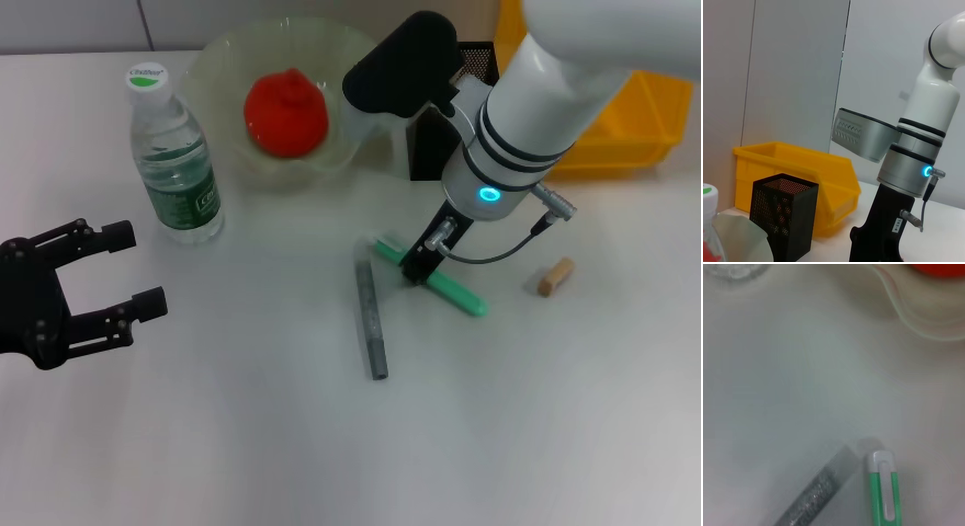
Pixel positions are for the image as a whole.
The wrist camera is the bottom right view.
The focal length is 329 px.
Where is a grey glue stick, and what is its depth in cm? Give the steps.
Position in the image: (815, 499)
Edges: (808, 484), (828, 501)
Apparent span = √((828 - 808)² + (501 - 484)²) = 26 px
Actual span ≈ 1.5 cm
Depth = focal length × actual span / apparent span = 329 × 1.5 / 26 = 19.0 cm
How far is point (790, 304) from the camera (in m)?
0.218
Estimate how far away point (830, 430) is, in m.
0.198
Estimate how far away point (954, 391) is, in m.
0.205
